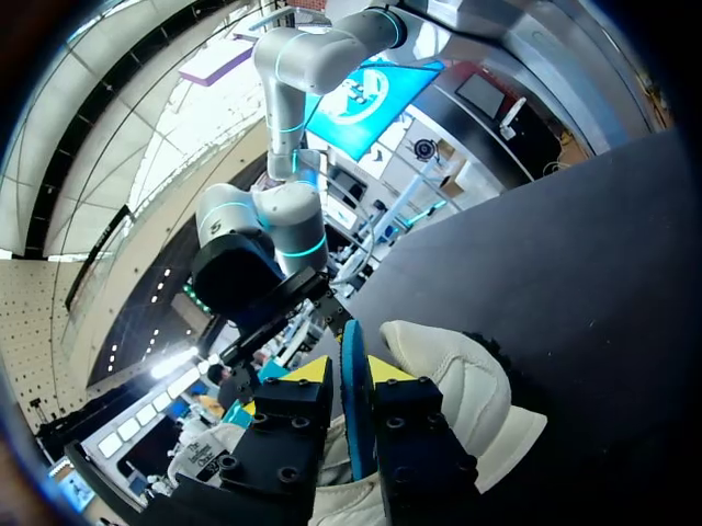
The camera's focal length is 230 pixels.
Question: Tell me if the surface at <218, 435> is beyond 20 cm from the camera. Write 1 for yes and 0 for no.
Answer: 0

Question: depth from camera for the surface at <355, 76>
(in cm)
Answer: Approximately 112.8 cm.

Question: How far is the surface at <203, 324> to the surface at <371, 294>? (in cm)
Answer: I'd say 651.5 cm.

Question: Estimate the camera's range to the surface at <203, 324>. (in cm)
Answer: It's roughly 552.3 cm from the lens.

